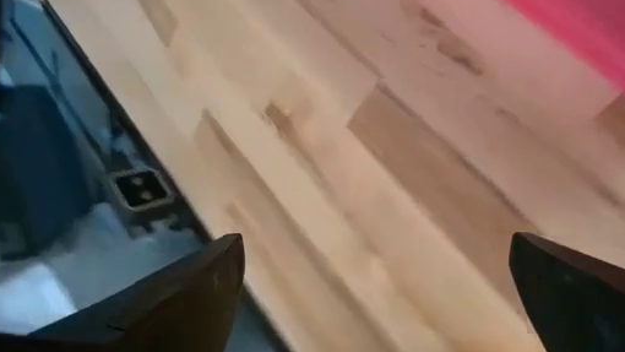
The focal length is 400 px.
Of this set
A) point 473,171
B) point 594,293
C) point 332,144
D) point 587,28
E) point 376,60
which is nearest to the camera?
point 594,293

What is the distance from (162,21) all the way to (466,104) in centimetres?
29.3

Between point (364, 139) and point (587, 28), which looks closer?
point (587, 28)

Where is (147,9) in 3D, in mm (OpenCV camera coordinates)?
(-153, -156, 391)

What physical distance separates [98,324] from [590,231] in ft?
0.697

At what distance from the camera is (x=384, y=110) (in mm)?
251

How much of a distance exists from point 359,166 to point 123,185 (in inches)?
9.38

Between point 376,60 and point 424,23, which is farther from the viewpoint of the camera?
point 376,60

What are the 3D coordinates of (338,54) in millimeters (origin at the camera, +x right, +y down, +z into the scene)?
(18, -80, 265)

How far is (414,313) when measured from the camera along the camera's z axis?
0.262 meters

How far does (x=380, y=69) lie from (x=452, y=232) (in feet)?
0.361

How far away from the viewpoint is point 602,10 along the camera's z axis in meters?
0.170

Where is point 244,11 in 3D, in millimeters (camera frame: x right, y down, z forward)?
(-51, -125, 313)

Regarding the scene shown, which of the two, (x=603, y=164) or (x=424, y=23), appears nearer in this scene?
(x=603, y=164)

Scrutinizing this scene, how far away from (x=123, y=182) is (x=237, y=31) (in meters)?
0.181

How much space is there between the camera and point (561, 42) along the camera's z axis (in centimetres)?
18.2

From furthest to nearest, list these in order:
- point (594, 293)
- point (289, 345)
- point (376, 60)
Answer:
point (289, 345) > point (376, 60) > point (594, 293)

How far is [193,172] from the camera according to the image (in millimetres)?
393

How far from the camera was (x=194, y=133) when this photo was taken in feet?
1.246

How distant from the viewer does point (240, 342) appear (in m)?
0.390

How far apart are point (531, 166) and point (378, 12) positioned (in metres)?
0.127

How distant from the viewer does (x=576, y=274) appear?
77 mm

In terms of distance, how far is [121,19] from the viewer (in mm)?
421
